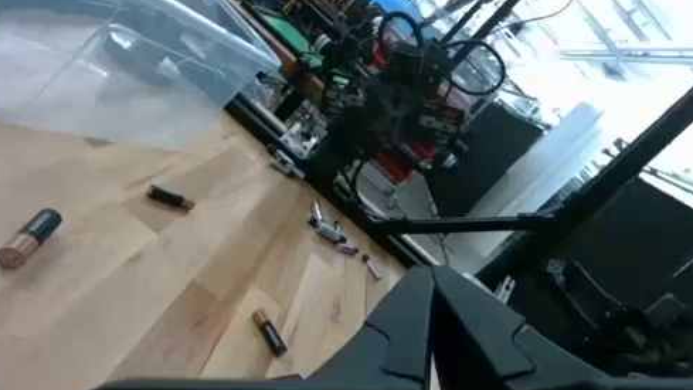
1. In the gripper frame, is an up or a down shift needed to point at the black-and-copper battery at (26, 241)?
Down.
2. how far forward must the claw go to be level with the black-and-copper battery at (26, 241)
14.8 centimetres.
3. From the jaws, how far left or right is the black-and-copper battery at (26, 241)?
22.7 centimetres left.
